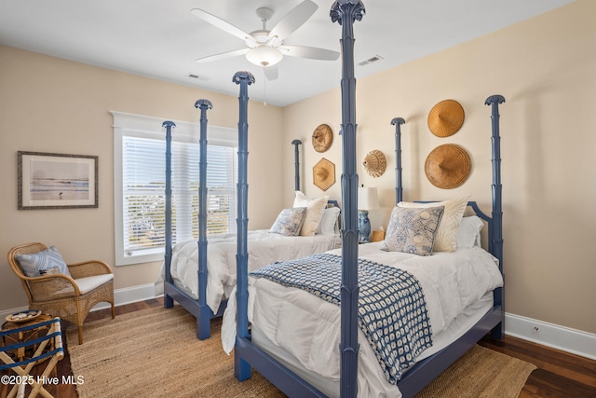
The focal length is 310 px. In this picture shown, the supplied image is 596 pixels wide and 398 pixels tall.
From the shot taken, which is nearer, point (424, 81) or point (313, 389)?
point (313, 389)

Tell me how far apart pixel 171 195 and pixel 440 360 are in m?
3.22

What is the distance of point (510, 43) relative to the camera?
2.71 metres

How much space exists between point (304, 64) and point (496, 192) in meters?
2.36

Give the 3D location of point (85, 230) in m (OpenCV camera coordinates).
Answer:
(-2.39, 0.35, 3.42)

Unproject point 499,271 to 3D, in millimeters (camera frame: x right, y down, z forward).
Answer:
(1710, 616, 2588)

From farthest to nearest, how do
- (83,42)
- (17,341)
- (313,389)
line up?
(83,42) → (17,341) → (313,389)

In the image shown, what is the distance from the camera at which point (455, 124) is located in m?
3.05

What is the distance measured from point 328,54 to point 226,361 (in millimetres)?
2542

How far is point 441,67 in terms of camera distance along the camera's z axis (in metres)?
3.18

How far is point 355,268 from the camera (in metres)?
1.33

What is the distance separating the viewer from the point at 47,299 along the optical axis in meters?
2.62

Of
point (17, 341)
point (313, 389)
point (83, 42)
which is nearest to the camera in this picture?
point (313, 389)

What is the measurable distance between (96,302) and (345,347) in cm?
272

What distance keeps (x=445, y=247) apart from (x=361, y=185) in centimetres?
160

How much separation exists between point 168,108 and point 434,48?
3232 millimetres

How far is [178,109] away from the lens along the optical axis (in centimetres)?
407

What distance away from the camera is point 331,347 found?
144 cm

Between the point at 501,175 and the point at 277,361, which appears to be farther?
the point at 501,175

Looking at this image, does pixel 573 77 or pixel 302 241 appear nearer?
pixel 573 77

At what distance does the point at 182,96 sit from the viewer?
410cm

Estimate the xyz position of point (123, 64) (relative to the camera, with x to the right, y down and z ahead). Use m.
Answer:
(-1.97, -1.51, 3.44)

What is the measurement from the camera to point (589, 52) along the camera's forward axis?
2.34m
